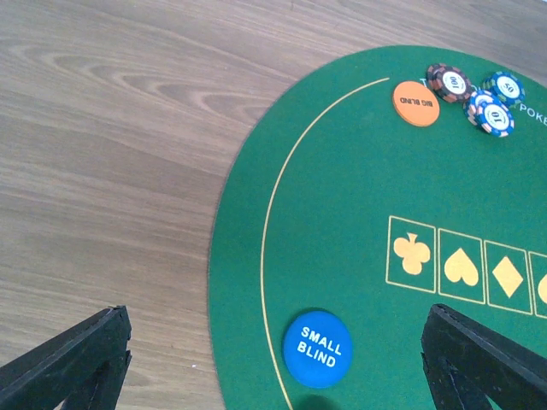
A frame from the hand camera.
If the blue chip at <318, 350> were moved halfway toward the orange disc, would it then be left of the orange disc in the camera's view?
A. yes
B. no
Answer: A. yes
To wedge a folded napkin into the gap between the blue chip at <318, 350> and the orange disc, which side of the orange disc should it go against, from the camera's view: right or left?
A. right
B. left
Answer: B. left
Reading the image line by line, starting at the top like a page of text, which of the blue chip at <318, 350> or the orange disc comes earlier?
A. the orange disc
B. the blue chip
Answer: A. the orange disc
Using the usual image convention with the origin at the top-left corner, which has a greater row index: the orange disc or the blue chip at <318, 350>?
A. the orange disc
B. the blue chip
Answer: B. the blue chip
